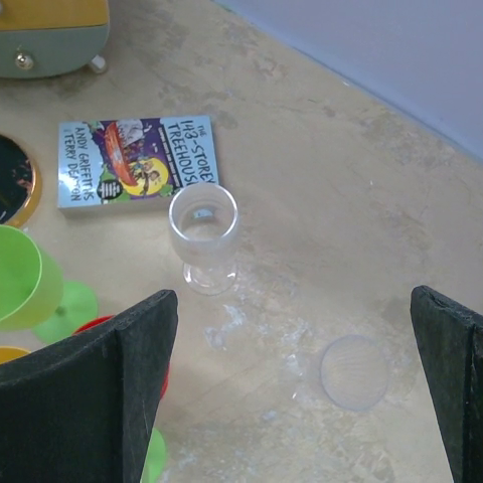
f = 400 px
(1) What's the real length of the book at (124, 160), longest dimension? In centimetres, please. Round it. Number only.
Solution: 20
